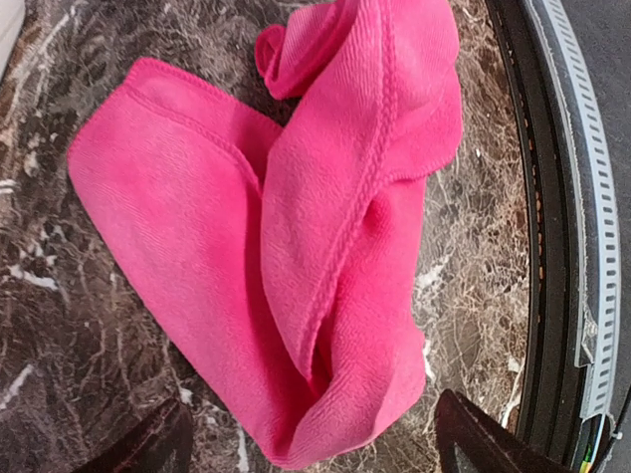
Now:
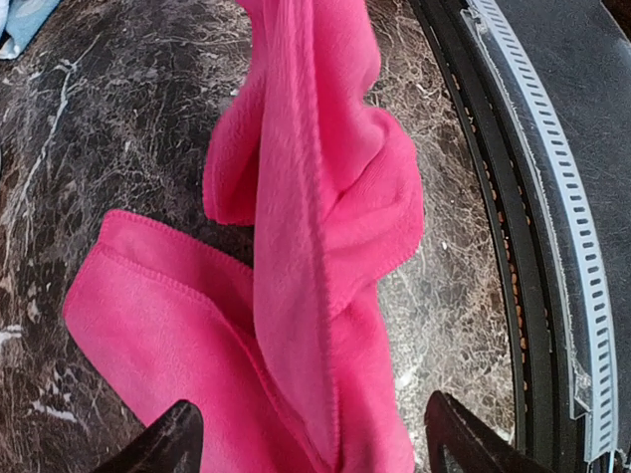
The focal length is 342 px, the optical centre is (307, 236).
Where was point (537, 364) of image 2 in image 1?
[552, 300]
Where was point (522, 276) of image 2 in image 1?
[545, 205]
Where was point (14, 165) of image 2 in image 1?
[37, 23]
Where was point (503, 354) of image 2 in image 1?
[522, 276]
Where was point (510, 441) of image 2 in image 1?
[519, 373]
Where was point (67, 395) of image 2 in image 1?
[51, 258]
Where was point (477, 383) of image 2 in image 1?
[496, 300]
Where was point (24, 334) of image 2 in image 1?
[16, 189]
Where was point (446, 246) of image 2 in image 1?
[479, 154]
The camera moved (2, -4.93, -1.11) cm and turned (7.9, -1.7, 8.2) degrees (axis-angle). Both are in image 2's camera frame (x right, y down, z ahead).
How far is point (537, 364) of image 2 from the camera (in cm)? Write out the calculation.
Same point in image 1: (552, 300)
Lens distortion: too large to triangulate
Estimated depth ≈ 20.0 cm
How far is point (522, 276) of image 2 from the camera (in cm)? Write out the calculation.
Same point in image 1: (545, 205)
Lens distortion: too large to triangulate
Estimated depth ≈ 21.7 cm
